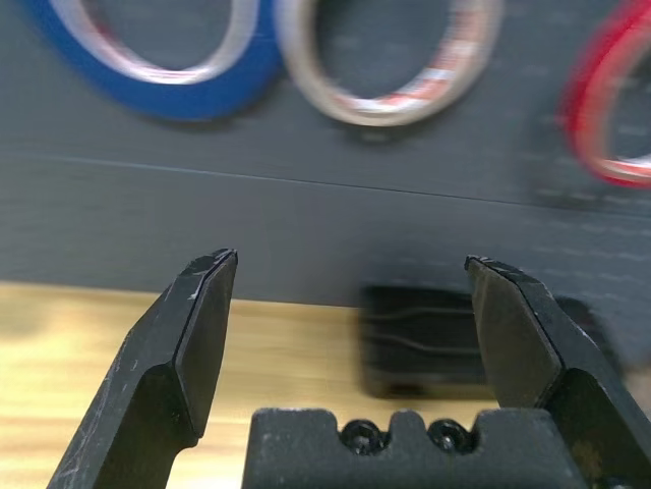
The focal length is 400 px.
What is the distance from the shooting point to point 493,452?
55mm

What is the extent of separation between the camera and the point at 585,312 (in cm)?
33.4

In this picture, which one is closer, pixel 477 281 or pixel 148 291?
pixel 477 281

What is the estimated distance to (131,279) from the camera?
1.037ft

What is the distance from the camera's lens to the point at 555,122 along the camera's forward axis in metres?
0.231

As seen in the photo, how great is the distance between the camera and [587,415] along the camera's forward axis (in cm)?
7.4

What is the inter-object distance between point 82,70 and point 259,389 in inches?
8.68

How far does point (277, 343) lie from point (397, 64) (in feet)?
0.702

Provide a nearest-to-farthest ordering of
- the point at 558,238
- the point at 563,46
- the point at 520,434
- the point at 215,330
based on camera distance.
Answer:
the point at 520,434 < the point at 215,330 < the point at 563,46 < the point at 558,238

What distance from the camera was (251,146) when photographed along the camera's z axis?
237mm

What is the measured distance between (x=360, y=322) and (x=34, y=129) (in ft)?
0.798

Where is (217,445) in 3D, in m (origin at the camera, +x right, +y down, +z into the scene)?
(-0.064, 0.128, 0.255)

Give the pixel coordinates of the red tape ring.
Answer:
(589, 102)

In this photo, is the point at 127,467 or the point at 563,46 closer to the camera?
the point at 127,467

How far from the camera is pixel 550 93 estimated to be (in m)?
0.219

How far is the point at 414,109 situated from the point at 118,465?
192 mm

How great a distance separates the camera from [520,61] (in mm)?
207

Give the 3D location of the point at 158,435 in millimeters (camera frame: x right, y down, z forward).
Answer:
(-31, 37, 78)
